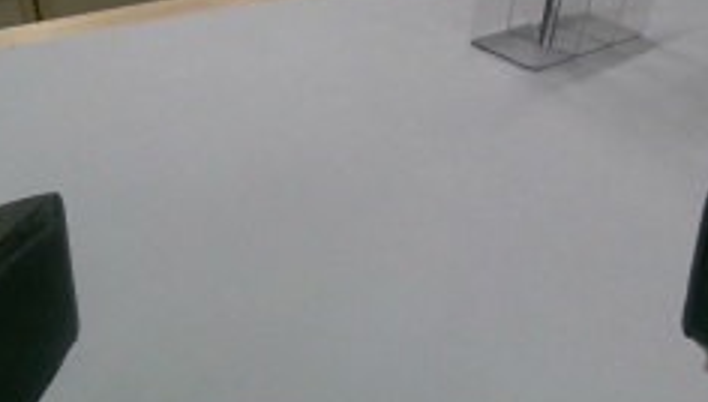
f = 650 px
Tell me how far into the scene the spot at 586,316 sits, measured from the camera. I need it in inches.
roughly 10 inches

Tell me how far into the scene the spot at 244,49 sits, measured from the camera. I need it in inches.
roughly 17 inches

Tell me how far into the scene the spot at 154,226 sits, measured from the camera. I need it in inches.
roughly 10 inches

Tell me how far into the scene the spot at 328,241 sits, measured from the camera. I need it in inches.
roughly 11 inches

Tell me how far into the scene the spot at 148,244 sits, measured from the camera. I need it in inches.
roughly 10 inches

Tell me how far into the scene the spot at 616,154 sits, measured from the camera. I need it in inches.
roughly 13 inches

